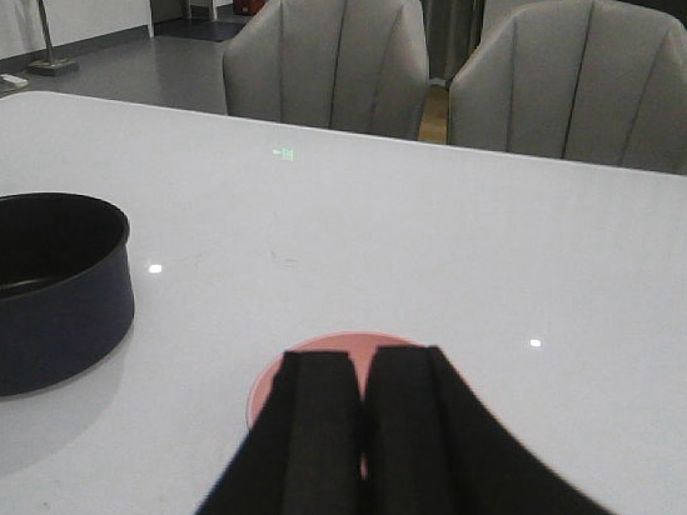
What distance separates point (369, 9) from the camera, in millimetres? About 1357 millimetres.
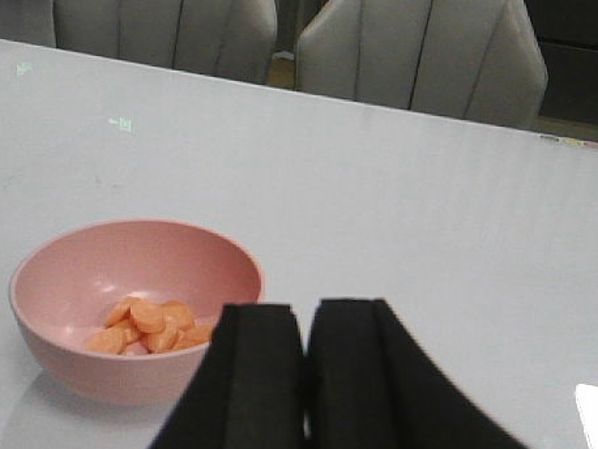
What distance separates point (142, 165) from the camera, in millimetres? About 626 millimetres.
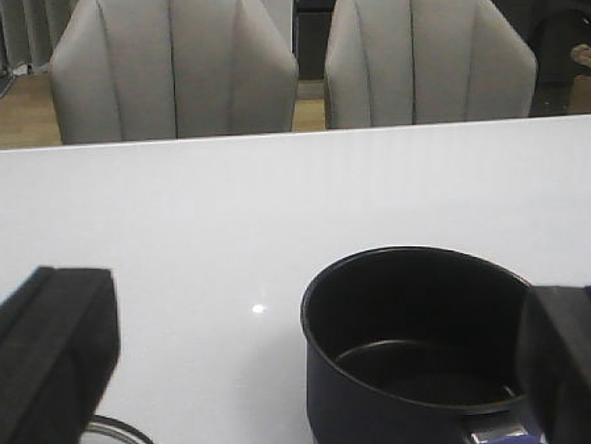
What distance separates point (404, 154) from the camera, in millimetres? About 887 millimetres.
